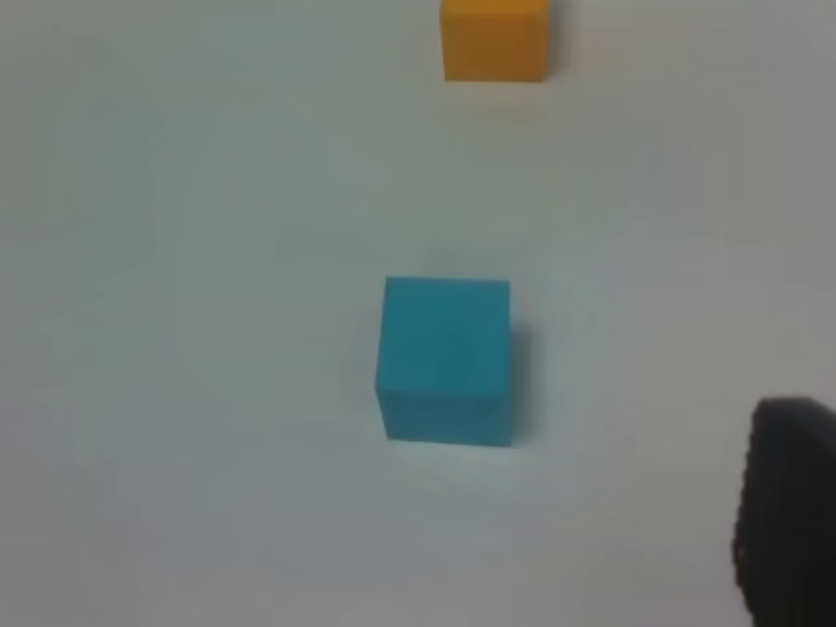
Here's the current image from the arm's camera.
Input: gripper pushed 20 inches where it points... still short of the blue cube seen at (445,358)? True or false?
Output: False.
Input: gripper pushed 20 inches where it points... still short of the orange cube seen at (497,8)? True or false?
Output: False.
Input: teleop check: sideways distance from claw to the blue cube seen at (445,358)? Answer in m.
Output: Right: 0.052 metres.
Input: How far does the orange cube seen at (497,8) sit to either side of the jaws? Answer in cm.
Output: Right: 8.5 centimetres.
